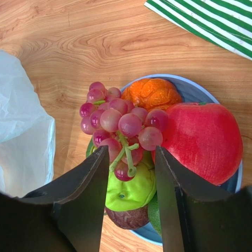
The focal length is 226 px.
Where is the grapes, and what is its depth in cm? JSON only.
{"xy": [120, 123], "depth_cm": 16.7}
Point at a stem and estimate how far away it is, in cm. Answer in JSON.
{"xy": [120, 155], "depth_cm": 17.0}
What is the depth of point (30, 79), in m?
0.501
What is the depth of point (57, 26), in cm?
44.2
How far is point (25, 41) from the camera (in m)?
0.519
